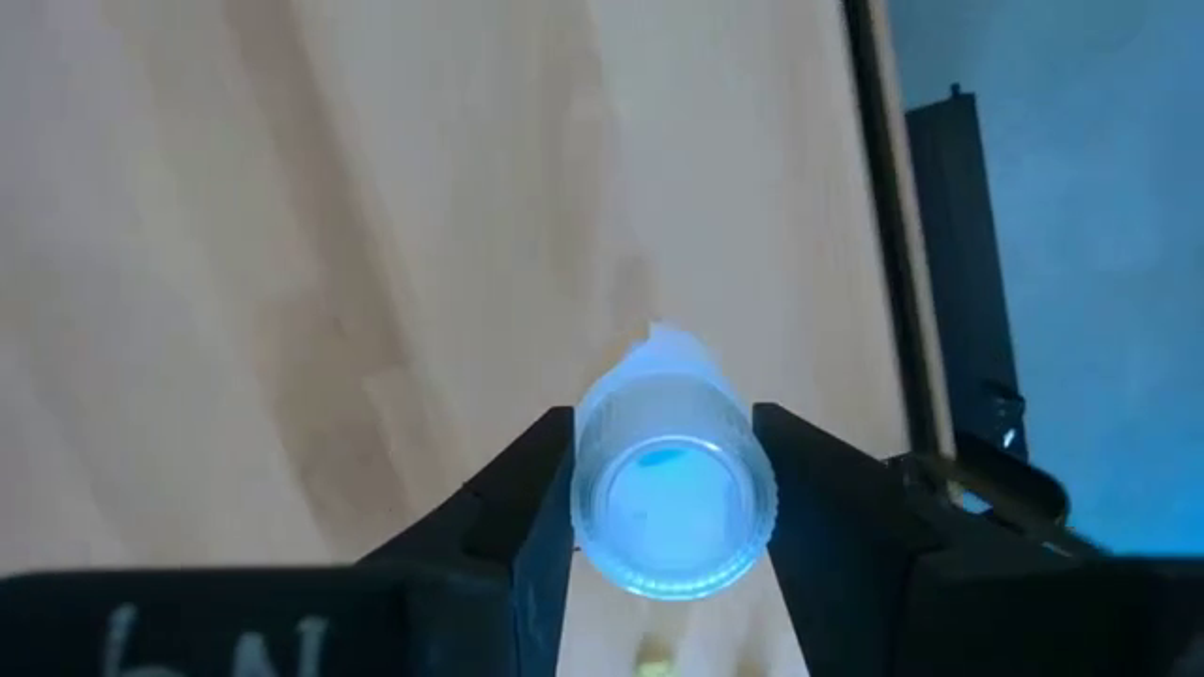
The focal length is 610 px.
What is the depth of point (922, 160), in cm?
60.5
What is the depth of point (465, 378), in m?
0.246
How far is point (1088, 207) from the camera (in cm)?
117.0
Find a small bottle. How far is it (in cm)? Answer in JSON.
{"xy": [674, 489], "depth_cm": 8.8}
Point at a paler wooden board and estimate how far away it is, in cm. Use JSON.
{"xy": [365, 205], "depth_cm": 23.1}
